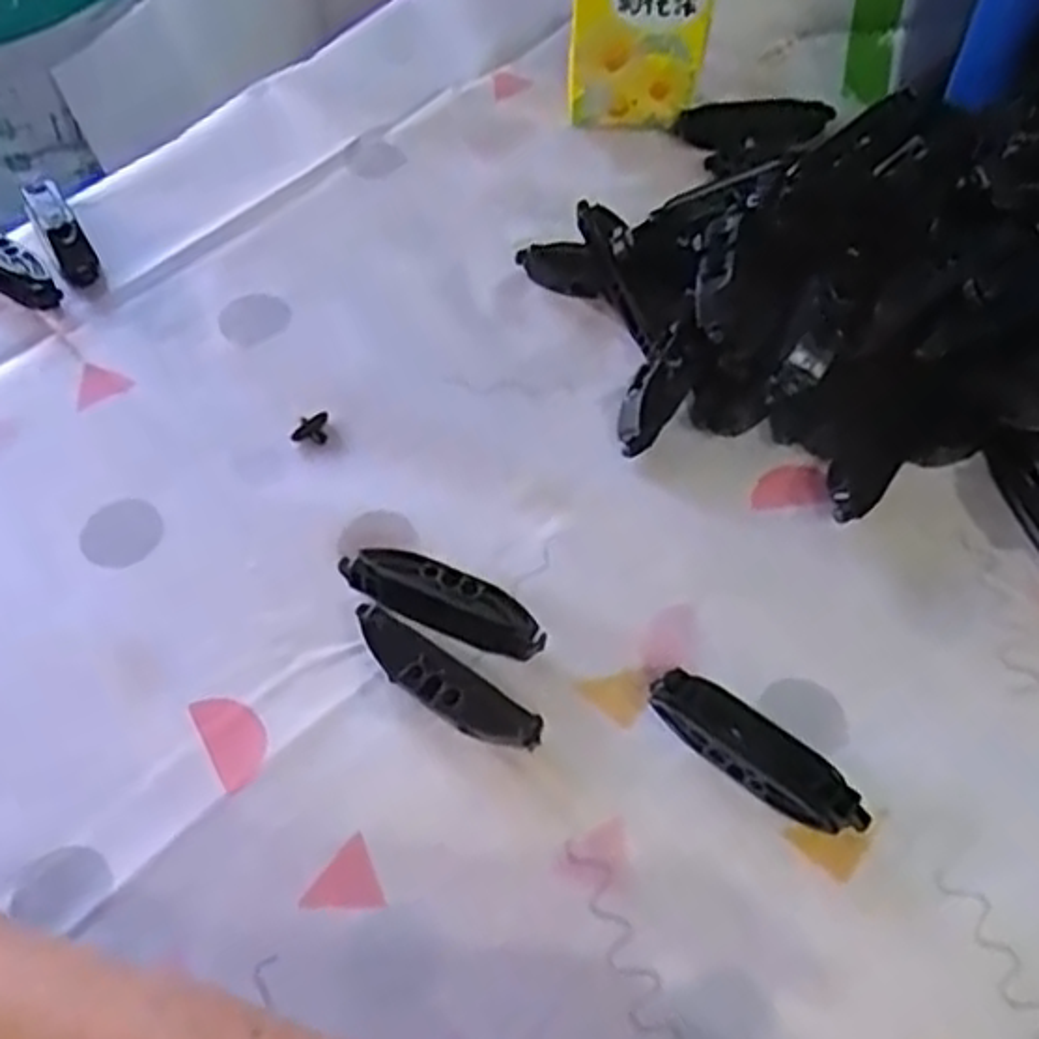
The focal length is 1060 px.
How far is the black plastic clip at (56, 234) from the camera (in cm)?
50.8
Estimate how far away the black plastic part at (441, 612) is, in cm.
40.2
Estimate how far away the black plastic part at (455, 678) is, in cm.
37.7
